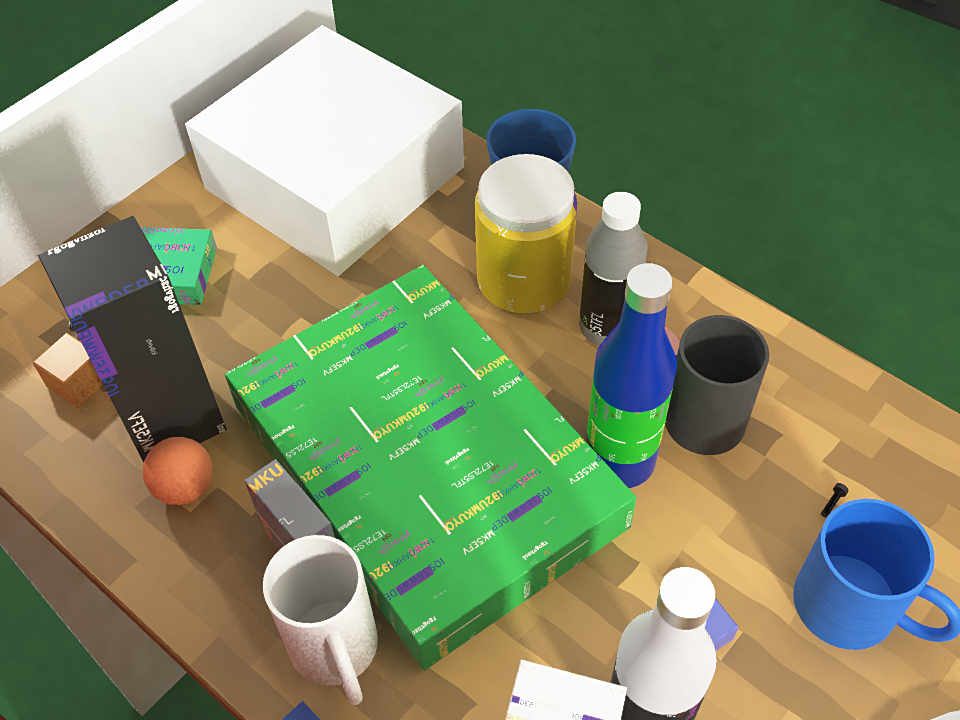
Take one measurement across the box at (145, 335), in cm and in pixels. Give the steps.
Real span ≈ 7.2 cm
Edge pixels: (92, 362), (183, 317)
Apparent span = √((183 - 92)² + (362 - 317)²) = 102 px
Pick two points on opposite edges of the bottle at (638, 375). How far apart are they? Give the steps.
Real span ≈ 5.8 cm
Edge pixels: (594, 366), (673, 382)
Apparent span = √((673 - 594)² + (382 - 366)²) = 81 px
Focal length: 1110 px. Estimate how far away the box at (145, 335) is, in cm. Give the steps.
Depth = focal length × real span / apparent span = 1110 × 7.2 / 102 = 78.4 cm
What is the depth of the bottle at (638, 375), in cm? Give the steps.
Depth = focal length × real span / apparent span = 1110 × 5.8 / 81 = 79.5 cm
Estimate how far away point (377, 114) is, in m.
1.052
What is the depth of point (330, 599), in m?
0.852
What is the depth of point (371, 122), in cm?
104.6
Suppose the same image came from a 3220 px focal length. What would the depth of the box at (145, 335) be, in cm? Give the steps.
Depth = focal length × real span / apparent span = 3220 × 7.2 / 102 = 227.3 cm
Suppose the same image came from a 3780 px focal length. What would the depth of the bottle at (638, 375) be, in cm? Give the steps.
Depth = focal length × real span / apparent span = 3780 × 5.8 / 81 = 270.7 cm
